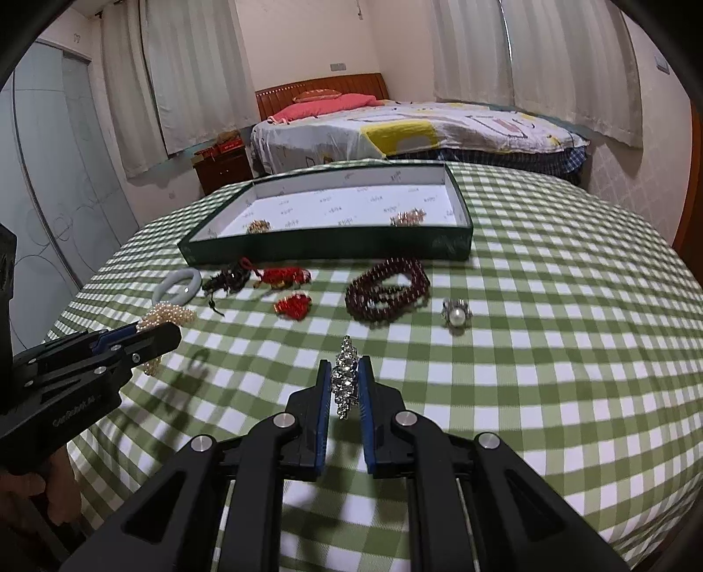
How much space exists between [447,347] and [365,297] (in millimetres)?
70

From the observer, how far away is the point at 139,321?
146mm

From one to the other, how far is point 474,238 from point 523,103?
5.694 ft

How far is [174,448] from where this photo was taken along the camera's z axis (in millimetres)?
131

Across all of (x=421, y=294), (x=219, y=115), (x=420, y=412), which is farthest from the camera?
(x=219, y=115)

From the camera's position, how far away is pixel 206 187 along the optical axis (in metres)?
1.881

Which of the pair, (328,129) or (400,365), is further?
(328,129)

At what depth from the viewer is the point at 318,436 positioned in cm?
7.0

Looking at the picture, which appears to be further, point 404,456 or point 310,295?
point 310,295

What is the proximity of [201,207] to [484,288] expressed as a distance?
569mm

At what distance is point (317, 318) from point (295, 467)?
14.3 centimetres

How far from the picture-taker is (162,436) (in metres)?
0.138

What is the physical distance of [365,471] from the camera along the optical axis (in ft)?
0.373

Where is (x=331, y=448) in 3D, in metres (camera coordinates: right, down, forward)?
(-0.006, 0.076, 0.127)

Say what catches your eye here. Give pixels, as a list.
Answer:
- pearl ring (457,313)

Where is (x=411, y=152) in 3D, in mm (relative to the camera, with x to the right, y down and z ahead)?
(177, -383, 602)

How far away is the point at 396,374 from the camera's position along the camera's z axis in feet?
0.506

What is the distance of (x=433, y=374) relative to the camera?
14.9 centimetres
